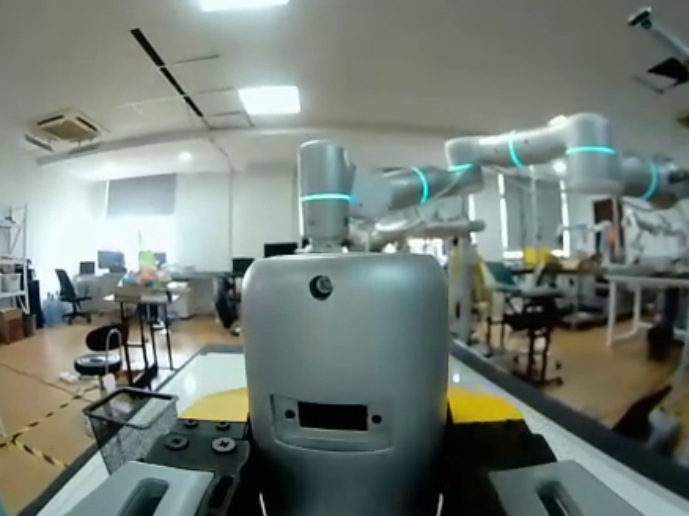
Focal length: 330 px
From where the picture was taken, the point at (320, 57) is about 2.429 meters away.
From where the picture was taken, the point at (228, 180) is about 4.945 meters away.
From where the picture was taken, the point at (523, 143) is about 0.702 meters away.
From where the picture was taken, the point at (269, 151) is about 4.547 meters away.
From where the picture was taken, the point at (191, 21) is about 1.711 meters away.
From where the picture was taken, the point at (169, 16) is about 1.587 meters away.
